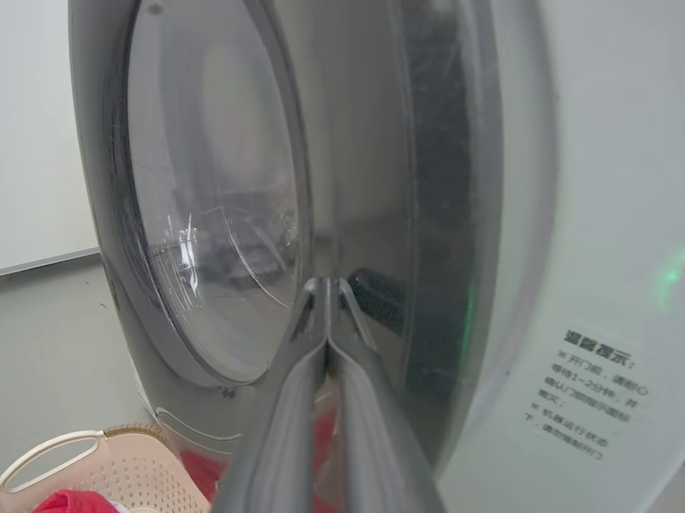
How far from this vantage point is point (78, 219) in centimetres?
92.4

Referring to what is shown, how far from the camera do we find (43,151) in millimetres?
823

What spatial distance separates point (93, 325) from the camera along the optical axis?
0.783 metres

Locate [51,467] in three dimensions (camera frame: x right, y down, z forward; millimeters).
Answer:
(-318, 230, 332)

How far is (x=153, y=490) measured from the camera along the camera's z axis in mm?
382

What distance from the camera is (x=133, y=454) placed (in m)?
0.378

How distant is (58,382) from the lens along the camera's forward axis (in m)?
0.604

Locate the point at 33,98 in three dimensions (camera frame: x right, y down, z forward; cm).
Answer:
(-73.3, -37.9, 78.2)

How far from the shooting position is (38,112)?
2.614 feet

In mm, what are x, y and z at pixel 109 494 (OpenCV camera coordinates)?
(-275, 281, 365)

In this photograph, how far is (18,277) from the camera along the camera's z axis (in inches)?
37.09

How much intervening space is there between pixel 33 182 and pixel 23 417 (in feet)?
1.973

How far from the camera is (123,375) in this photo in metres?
0.646
